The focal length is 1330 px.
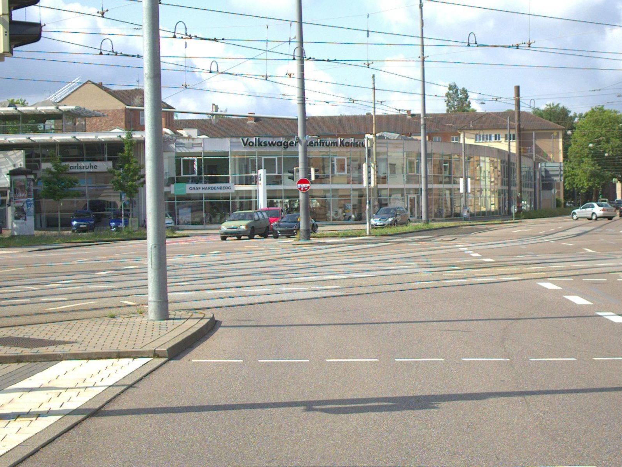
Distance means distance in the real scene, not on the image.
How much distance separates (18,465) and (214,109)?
51829 mm

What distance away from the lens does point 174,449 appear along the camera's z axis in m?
8.68

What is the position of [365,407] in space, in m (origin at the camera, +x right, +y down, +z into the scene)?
(0.43, 1.36, 10.49)

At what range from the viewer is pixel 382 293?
23.2m

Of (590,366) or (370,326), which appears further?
(370,326)

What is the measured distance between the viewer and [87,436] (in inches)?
358

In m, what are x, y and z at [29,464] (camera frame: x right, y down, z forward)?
(-1.69, 1.38, 8.03)

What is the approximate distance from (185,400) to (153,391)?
63 centimetres

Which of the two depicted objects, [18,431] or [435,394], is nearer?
[18,431]

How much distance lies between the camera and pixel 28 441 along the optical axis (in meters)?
8.78

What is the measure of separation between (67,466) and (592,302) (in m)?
14.7

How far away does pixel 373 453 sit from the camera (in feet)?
28.0

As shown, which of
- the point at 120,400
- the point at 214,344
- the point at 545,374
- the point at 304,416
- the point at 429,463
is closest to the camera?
the point at 429,463

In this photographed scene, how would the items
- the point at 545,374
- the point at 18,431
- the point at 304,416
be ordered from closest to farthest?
the point at 18,431 < the point at 304,416 < the point at 545,374

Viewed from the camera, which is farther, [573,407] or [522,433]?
[573,407]

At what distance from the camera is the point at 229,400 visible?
35.5 ft

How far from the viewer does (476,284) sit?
25.2 meters

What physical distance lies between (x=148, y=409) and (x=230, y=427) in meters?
1.11

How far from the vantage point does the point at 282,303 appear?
21292 mm

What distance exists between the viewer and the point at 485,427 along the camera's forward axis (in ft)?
31.1

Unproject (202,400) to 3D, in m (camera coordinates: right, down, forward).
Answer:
(-0.88, 1.34, 10.77)

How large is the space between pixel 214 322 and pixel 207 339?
59.6 inches

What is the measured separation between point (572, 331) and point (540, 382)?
5118 millimetres
